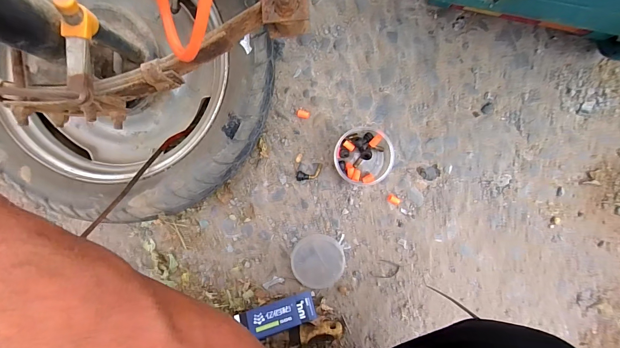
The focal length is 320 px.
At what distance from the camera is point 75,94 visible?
0.989ft

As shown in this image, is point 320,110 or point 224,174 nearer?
point 224,174

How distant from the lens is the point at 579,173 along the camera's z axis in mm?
488

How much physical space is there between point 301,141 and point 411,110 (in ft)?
0.579

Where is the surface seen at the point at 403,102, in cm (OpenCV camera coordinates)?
(14.5, -11.0, 49.5)

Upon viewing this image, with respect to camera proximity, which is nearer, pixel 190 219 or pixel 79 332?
pixel 79 332

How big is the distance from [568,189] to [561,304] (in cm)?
18.0

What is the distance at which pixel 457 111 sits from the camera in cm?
49.1

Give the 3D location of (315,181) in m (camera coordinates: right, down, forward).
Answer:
(0.009, 0.011, 0.496)

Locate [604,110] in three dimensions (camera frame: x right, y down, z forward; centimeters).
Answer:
(45.4, -9.9, 49.5)

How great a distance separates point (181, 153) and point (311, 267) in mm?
262

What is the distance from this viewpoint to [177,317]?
6.91 inches

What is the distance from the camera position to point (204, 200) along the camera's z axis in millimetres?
502

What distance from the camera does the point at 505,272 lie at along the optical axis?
0.493m

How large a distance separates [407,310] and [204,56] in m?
0.459

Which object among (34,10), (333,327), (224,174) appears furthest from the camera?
(333,327)

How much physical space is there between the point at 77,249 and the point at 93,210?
0.339 metres

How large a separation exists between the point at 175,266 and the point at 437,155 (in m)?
0.444

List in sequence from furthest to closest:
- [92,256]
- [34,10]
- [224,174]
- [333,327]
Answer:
[333,327]
[224,174]
[34,10]
[92,256]

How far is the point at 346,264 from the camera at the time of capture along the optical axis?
1.657 ft

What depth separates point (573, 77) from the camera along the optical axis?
495mm

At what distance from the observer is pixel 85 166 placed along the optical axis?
1.449 feet
